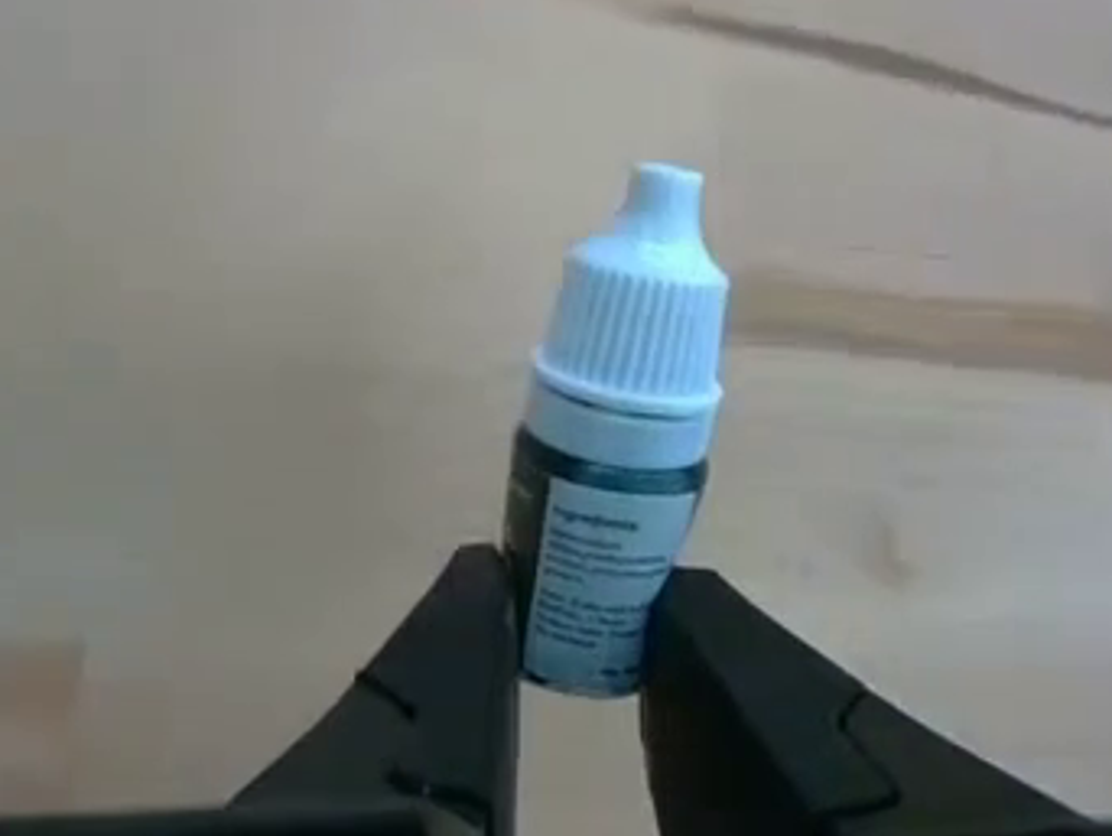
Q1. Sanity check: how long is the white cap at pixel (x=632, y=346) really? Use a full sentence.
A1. In real life, the white cap at pixel (x=632, y=346) is about 21 mm long.

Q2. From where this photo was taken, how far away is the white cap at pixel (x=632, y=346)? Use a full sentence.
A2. Seen from the camera, the white cap at pixel (x=632, y=346) lies at a depth of 87 mm.

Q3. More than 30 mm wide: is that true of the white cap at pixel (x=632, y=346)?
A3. Nope

